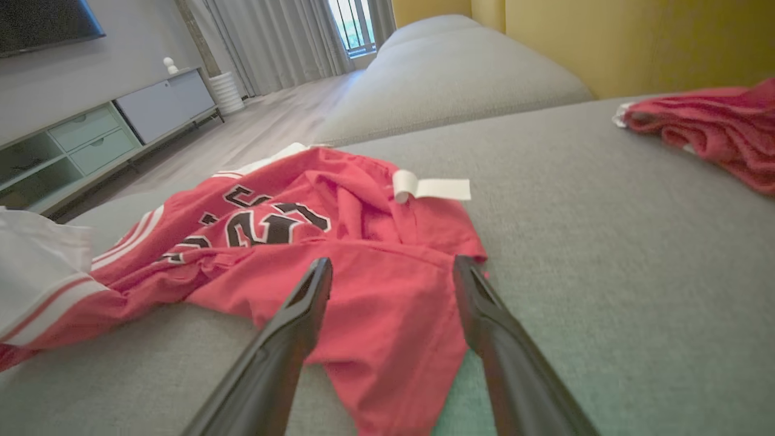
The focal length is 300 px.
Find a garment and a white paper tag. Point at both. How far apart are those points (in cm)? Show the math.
Garment: at (219, 250), depth: about 19.7 cm
White paper tag: at (442, 188), depth: about 18.6 cm
Difference across the image: about 15.2 cm
Depth difference = 19.7 - 18.6 = 1.1 cm
Distance = sqrt(difference across the image^2 + depth difference^2) = sqrt(15.2^2 + 1.1^2) = 15.2 cm
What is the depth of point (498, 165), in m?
0.26
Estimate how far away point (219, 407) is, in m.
0.06
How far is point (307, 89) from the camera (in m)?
3.14
